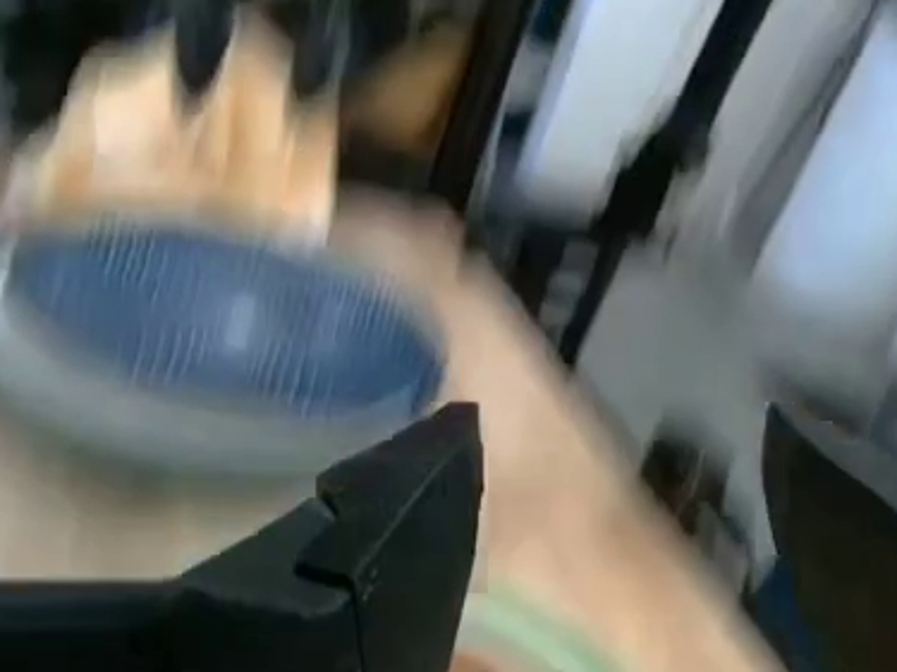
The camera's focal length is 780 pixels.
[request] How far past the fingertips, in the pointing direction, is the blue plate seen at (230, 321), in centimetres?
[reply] Roughly 32.2 cm.
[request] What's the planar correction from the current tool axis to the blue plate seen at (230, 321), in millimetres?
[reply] 187 mm to the left and 108 mm down.
